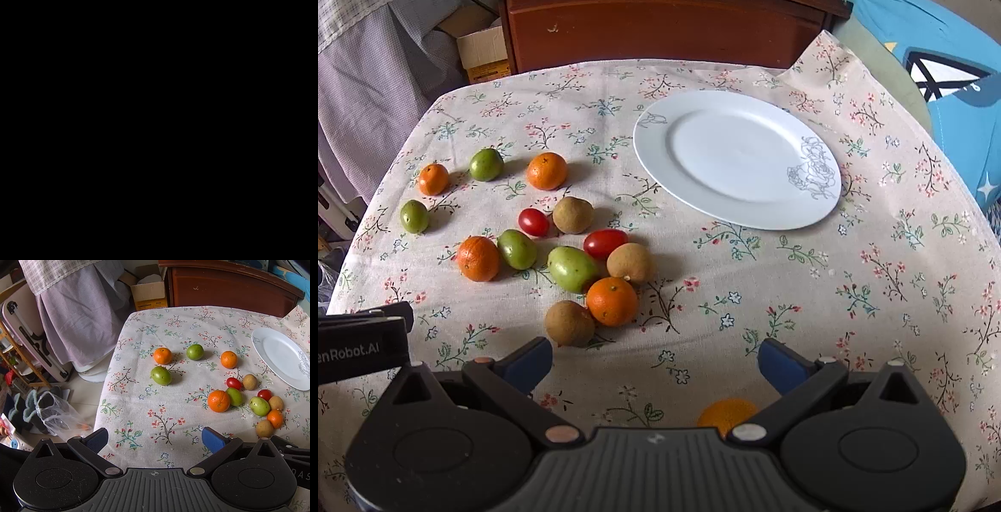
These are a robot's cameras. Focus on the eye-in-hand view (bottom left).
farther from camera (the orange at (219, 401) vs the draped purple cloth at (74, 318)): The draped purple cloth
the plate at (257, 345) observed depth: 24.9cm
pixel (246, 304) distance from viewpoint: 31.8cm
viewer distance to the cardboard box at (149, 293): 43.9cm
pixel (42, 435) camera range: 55.1cm
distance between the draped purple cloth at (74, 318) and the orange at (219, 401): 52.6cm
